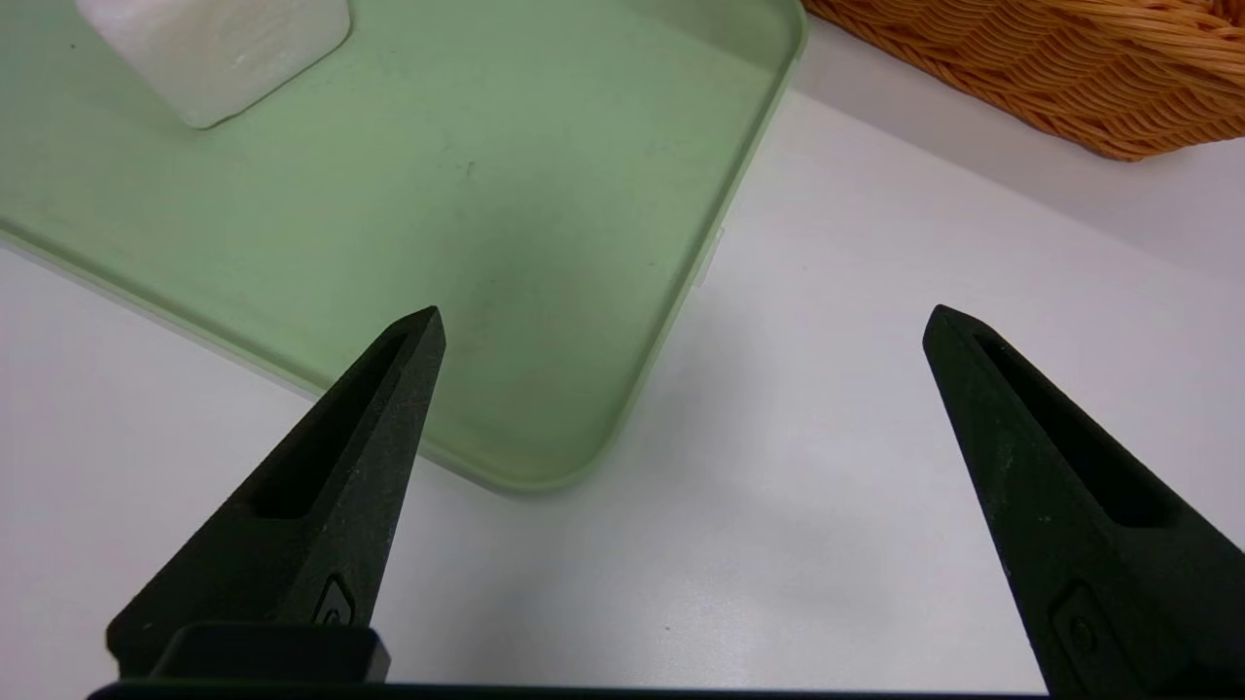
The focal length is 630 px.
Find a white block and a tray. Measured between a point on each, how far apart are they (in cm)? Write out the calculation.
White block: pixel (214, 52), depth ≈ 24.0 cm
Tray: pixel (486, 171), depth ≈ 27.1 cm
Difference in the image plane ≈ 10.5 cm
Depth difference = 27.1 − 24.0 = 3.1 cm
Distance = √(difference in the image plane² + depth difference²) = √(10.5² + 3.1²) = 10.9 cm
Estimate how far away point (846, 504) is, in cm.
24.4
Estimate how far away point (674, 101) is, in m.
0.288
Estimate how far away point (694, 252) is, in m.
0.267
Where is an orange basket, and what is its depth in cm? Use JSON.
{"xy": [1117, 71], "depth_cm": 24.5}
